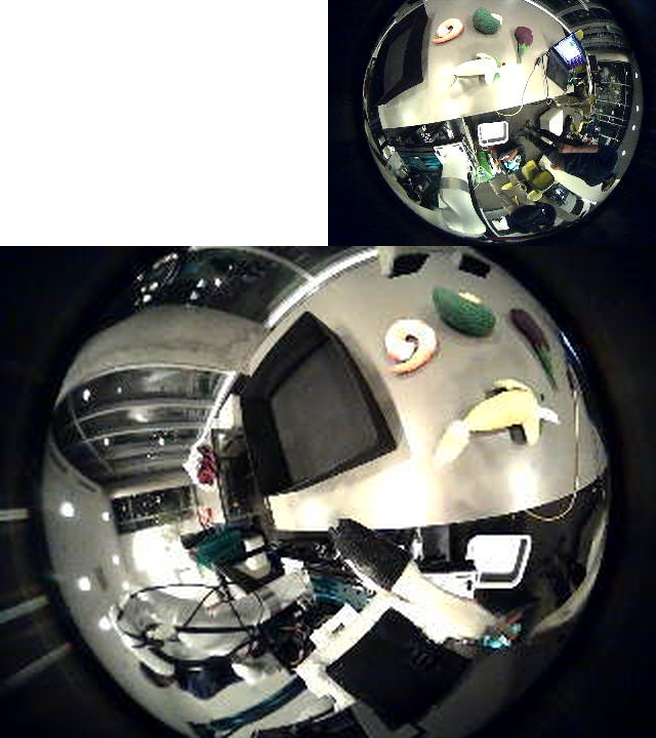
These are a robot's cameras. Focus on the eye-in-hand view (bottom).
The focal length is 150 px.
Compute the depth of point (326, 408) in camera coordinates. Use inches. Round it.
It's 16 in away.

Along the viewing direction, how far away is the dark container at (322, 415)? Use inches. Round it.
Somewhere near 17 in.

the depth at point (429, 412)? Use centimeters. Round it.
27 cm or so.

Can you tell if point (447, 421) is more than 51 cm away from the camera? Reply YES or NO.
NO

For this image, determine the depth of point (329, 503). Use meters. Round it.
The depth is 0.47 m.

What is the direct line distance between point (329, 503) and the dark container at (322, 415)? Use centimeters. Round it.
I get 26 cm.

